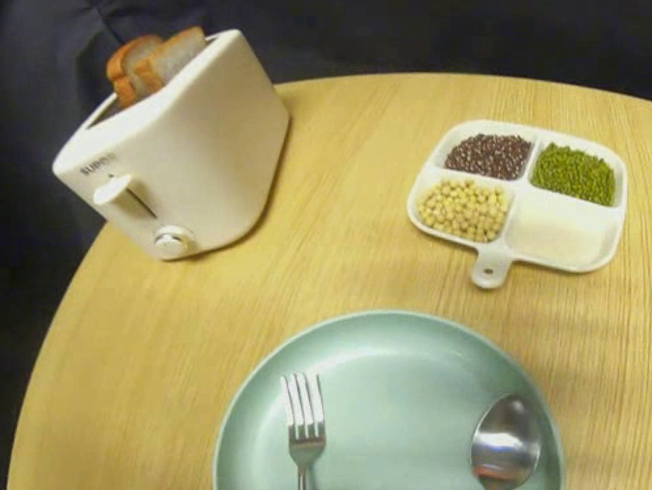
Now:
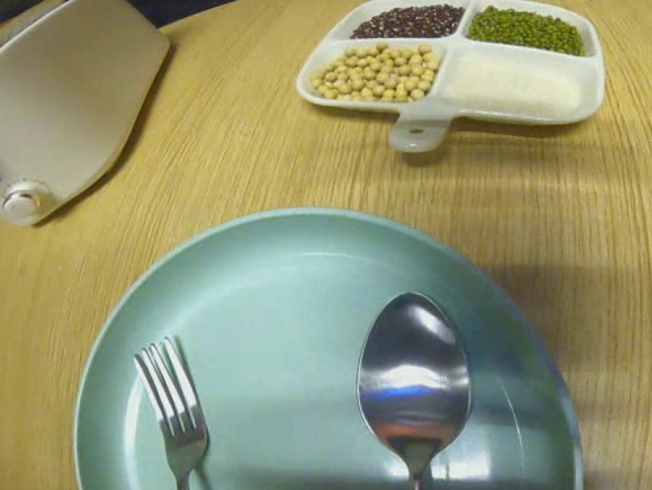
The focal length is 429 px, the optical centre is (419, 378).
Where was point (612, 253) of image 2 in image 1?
[600, 366]
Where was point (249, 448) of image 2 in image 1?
[347, 462]
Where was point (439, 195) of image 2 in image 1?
[496, 313]
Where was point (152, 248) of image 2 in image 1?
[284, 311]
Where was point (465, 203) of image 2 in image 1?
[512, 322]
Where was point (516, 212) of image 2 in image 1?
[544, 332]
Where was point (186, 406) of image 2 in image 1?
[314, 420]
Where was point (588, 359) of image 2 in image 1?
[575, 436]
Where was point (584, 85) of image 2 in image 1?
[606, 236]
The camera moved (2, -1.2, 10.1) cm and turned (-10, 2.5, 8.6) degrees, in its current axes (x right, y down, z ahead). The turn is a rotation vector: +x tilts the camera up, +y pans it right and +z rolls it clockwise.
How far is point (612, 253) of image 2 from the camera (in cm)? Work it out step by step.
Same point in image 1: (600, 366)
Lens distortion: too large to triangulate
Depth ≈ 16.5 cm
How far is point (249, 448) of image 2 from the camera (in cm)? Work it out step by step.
Same point in image 1: (347, 462)
Lens distortion: too large to triangulate
Depth ≈ 16.8 cm
